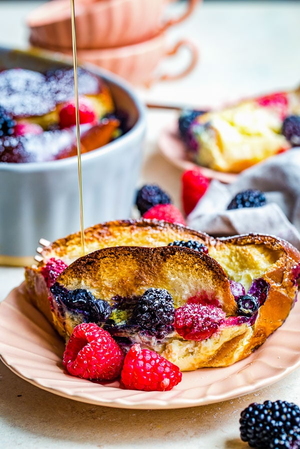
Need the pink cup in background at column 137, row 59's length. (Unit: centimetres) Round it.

13 cm

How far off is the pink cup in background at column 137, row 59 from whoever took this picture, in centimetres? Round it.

69 cm

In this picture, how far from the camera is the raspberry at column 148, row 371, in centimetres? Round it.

38 cm

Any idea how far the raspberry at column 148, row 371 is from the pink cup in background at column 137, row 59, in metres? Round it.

0.36 m

